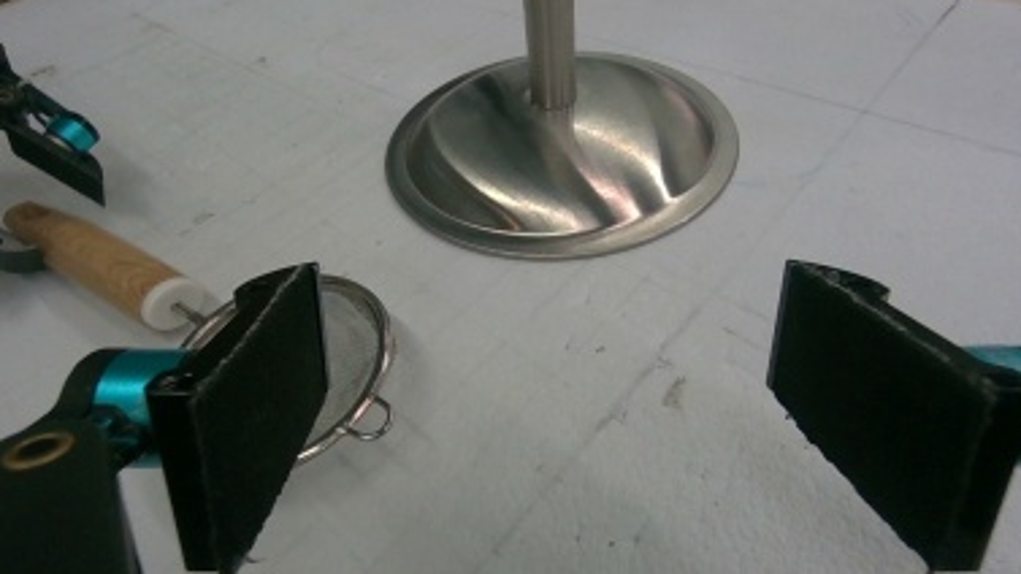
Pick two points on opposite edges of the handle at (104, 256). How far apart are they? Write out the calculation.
Real size: about 2.1 cm
Edges: (87, 286), (117, 235)
Apparent size = sqrt((117 - 87)^2 + (286 - 235)^2) = 59 px
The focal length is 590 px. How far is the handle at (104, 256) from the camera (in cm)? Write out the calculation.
Depth = focal length * real size / apparent size = 590 * 2.1 / 59 = 21.0 cm
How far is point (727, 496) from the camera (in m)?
0.140
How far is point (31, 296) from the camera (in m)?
0.225
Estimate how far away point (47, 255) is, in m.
0.222
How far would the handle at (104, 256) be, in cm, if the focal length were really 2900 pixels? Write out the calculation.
Depth = focal length * real size / apparent size = 2900 * 2.1 / 59 = 103.2 cm
